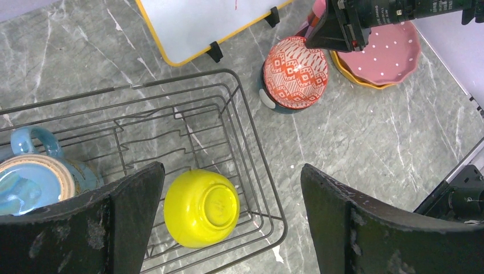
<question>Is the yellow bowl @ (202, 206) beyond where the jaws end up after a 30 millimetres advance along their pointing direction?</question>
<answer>yes</answer>
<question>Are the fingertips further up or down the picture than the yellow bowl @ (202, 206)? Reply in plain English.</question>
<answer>In the picture, the fingertips appear further up.</answer>
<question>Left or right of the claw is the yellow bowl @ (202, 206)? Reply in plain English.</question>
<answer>Left, judging by the image.</answer>
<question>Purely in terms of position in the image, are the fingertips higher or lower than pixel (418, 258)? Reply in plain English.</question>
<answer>The fingertips are higher in the image.</answer>
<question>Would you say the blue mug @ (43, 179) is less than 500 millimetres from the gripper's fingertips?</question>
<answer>yes</answer>
